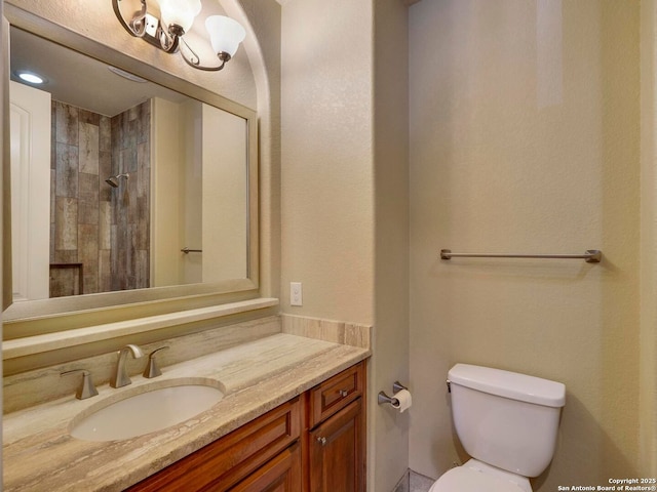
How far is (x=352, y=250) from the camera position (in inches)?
63.3

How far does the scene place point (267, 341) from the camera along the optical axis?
1.68m

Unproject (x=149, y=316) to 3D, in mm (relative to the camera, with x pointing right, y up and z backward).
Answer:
(-705, -277, -1362)

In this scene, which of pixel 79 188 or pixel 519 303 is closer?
pixel 79 188

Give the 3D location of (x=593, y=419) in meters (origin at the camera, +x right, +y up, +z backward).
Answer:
(1.12, -0.73, -1.46)

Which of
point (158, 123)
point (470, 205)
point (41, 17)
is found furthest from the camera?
point (470, 205)

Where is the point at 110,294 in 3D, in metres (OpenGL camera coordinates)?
(-0.79, -0.18, -1.26)

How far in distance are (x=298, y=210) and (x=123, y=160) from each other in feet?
2.63

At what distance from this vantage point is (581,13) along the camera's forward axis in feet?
4.84

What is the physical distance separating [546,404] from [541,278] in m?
0.53

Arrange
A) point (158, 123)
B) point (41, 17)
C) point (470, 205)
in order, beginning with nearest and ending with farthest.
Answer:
point (41, 17), point (158, 123), point (470, 205)

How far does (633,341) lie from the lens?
1386 millimetres

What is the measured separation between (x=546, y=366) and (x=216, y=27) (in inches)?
81.0

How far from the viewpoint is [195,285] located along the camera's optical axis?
1528 millimetres

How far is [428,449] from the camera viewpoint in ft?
6.04

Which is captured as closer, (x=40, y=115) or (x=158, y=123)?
(x=40, y=115)

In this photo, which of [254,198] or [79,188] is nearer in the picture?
[79,188]

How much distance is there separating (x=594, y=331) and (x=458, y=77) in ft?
4.39

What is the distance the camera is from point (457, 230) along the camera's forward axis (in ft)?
5.80

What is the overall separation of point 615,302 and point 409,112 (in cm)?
130

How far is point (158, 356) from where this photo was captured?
1321mm

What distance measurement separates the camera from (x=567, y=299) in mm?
1501

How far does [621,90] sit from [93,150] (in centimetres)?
206
